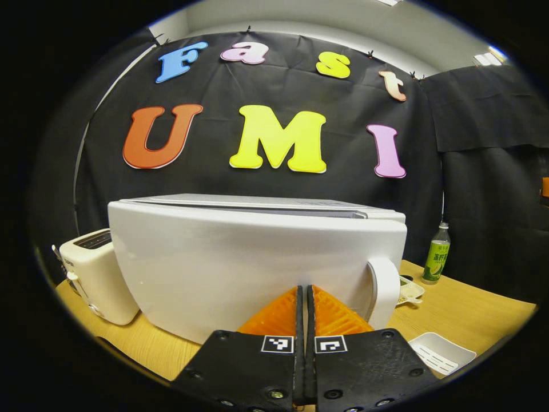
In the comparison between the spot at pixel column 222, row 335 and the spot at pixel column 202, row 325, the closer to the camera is the spot at pixel column 222, row 335.
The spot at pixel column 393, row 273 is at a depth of 123mm.
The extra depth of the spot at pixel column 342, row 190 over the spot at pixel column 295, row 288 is 496mm.
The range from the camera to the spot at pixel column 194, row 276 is 143mm.
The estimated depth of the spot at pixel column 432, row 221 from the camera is 687mm.
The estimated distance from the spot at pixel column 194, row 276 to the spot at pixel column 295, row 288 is 90mm.
